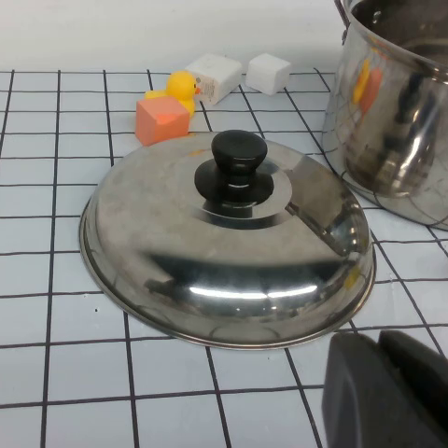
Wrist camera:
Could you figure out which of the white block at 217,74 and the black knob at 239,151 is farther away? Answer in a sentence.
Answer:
Of the white block at 217,74 and the black knob at 239,151, the one with the larger depth is the white block.
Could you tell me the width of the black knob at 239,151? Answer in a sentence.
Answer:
The physical width of the black knob at 239,151 comes out to 33 mm.
